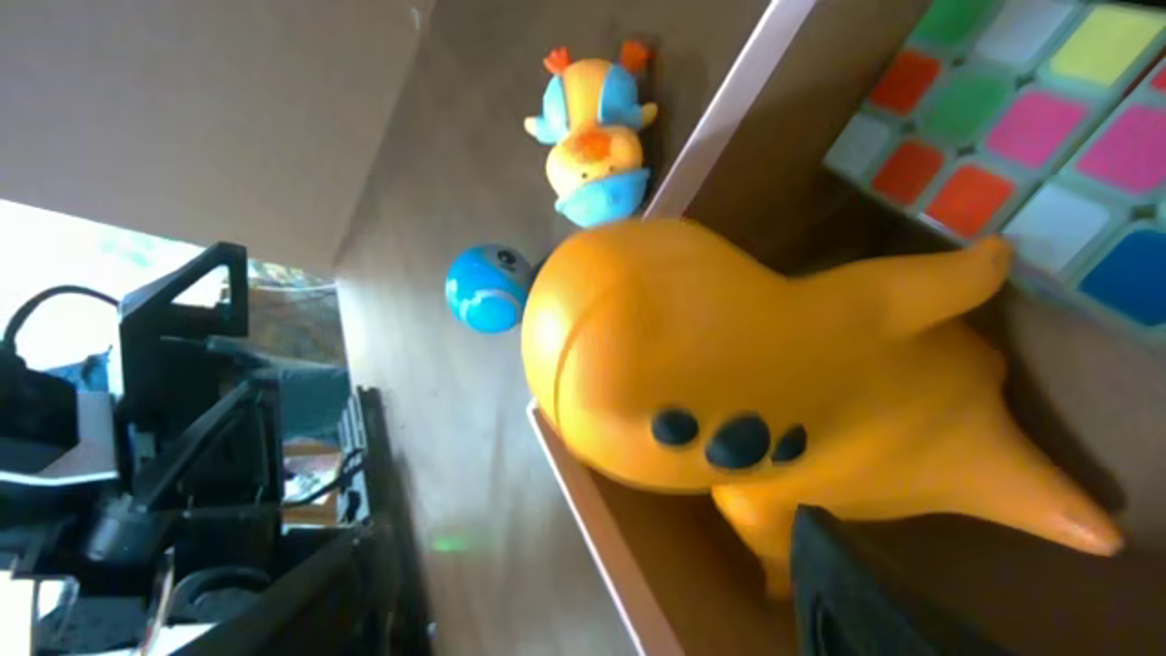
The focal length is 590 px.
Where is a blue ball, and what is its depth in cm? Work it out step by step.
Position in the image: (492, 274)
Edges: (474, 329), (500, 246)
Size in pixels = √((500 − 474)² + (329 − 246)²) = 87 px
Actual size ≈ 5.7 cm
Distance = focal length × actual size / size in pixels = 590 × 5.7 / 87 = 38.7 cm
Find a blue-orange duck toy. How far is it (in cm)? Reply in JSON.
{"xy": [593, 119], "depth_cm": 32.9}
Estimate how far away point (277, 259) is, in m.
0.897
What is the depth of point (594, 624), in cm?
30.1
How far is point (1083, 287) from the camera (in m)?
0.121
